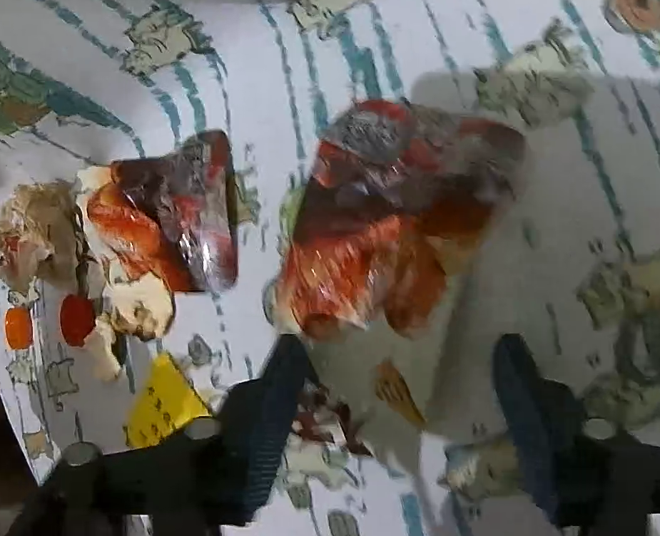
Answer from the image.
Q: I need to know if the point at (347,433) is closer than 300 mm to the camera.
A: yep
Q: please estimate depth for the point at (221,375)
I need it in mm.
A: 173
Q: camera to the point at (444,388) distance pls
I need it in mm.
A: 130
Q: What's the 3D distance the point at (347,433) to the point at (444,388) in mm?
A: 33
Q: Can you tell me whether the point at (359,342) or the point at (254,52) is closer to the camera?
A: point at (359,342)
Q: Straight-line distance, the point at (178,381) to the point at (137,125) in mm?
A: 127
